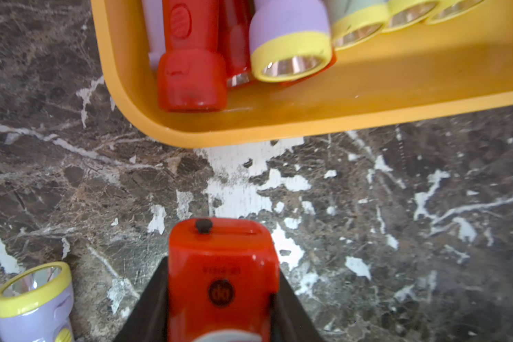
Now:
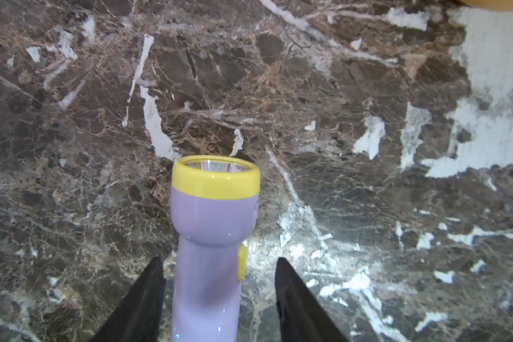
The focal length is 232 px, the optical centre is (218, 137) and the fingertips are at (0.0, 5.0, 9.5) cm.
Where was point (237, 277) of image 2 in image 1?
out of view
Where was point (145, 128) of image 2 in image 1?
out of view
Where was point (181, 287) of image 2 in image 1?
out of view
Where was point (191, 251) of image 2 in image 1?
out of view
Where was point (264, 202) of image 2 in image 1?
[94, 285]
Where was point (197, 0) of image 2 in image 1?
[15, 154]
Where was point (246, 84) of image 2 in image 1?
[62, 205]
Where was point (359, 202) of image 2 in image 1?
[160, 266]
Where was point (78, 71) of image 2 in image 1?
out of view
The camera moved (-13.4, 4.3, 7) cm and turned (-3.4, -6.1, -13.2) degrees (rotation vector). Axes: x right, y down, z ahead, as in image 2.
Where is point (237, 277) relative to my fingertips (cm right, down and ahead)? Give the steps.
Same point in image 1: out of view, so can't triangulate
Depth by eye ≈ 11.0 cm
Right of the camera ≈ 0.9 cm
Down from the camera ≈ 6.2 cm
Offset = (right, down, depth) - fingertips = (0.9, 6.2, 11.0) - (0.0, 5.0, 9.5) = (0.9, 1.2, 1.5) cm
Between the fingers? maybe
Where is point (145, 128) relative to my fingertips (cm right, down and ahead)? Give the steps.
Same point in image 1: out of view, so can't triangulate
Depth by eye ≈ 14.6 cm
Right of the camera = (x - centre x) * depth / focal length = (145 - 218) * 14.6 / 232 = -4.6 cm
Down from the camera = (y - centre y) * depth / focal length = (128 - 137) * 14.6 / 232 = -0.6 cm
Offset = (right, down, depth) - fingertips = (-4.6, -0.6, 14.6) - (0.0, 5.0, 9.5) = (-4.6, -5.6, 5.1) cm
Between the fingers? no
